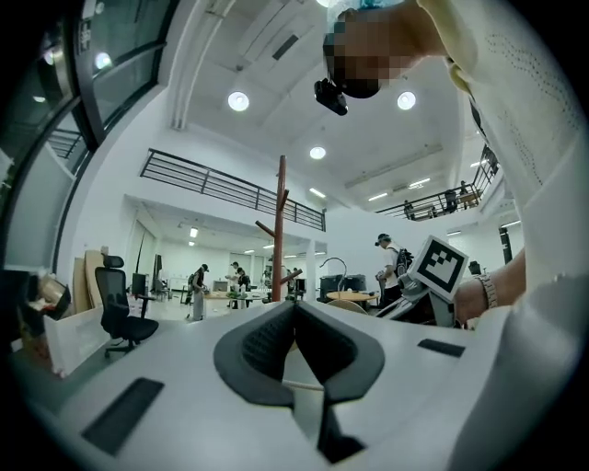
Point to the stand, then give the depth in m.
(278, 231), 0.53 metres
At what distance from the camera does point (362, 150) appear in m?
4.48 metres
